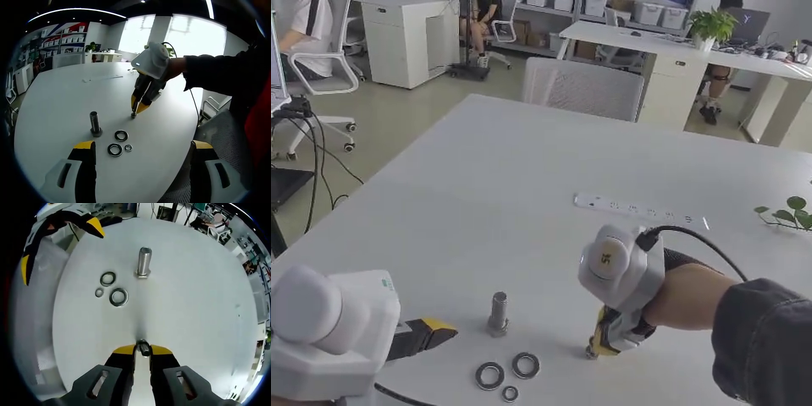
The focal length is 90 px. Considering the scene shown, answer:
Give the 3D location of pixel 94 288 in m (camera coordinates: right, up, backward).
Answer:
(-0.091, 0.037, -0.165)

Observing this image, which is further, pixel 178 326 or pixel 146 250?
pixel 178 326

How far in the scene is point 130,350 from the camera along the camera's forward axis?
8.6 cm

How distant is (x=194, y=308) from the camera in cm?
16.6

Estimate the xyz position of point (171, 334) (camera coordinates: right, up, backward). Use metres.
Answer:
(0.059, -0.052, -0.151)

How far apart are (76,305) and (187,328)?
230 millimetres

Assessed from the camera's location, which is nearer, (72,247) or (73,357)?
(73,357)

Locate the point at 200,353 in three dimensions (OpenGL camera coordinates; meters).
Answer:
(0.133, -0.104, -0.142)

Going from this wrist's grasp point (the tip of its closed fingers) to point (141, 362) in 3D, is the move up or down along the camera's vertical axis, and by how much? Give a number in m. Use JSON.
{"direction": "down", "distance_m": 0.037}

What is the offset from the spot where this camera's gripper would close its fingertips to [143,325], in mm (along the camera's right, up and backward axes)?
(4, 28, -27)

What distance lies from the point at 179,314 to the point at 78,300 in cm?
20.7

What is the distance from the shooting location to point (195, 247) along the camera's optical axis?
8.91 inches

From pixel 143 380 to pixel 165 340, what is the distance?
0.302ft

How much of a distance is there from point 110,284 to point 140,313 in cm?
8.1

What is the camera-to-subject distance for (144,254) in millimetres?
115

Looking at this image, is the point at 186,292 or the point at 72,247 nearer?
the point at 186,292

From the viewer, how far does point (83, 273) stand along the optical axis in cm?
17.4

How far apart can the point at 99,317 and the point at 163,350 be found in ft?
0.400

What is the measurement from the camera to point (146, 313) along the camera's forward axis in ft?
0.520

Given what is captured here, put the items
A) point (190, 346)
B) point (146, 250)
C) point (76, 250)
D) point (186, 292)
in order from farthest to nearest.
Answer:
point (76, 250) → point (186, 292) → point (190, 346) → point (146, 250)

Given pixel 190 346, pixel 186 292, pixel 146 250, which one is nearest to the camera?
pixel 146 250

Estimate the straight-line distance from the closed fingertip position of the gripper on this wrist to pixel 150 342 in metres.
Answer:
0.026

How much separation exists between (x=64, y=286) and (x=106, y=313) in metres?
0.143

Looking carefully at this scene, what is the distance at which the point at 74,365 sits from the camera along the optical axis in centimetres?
12.1

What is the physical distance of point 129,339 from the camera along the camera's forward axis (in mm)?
145

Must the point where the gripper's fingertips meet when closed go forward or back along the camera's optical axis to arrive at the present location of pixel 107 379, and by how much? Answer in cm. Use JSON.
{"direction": "back", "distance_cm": 8.4}

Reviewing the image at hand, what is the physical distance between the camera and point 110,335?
14.5 cm
